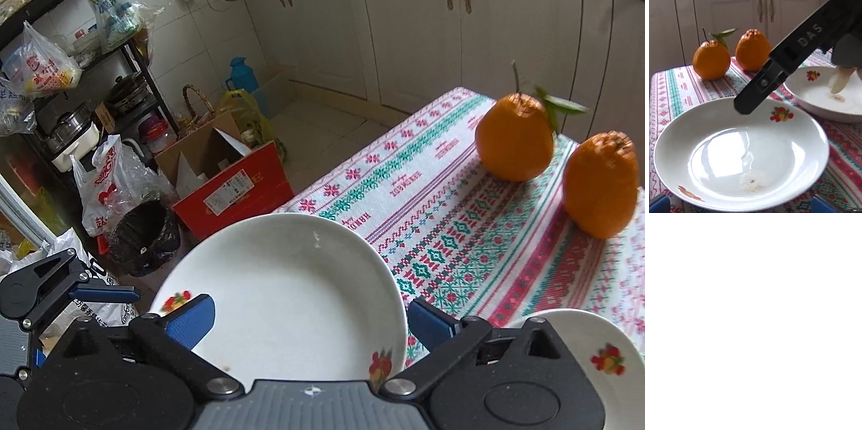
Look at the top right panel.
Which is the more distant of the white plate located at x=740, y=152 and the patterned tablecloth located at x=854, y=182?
My answer is the white plate.
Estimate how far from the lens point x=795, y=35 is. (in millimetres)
I'd estimate 147 mm.
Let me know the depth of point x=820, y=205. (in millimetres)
It's 114 mm away.
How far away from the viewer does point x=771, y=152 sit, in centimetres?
Point x=771, y=152 sits about 24.1 cm away.
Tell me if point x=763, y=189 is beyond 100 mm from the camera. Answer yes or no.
Yes
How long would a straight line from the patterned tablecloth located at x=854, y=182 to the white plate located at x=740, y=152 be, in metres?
It's about 0.130 m.
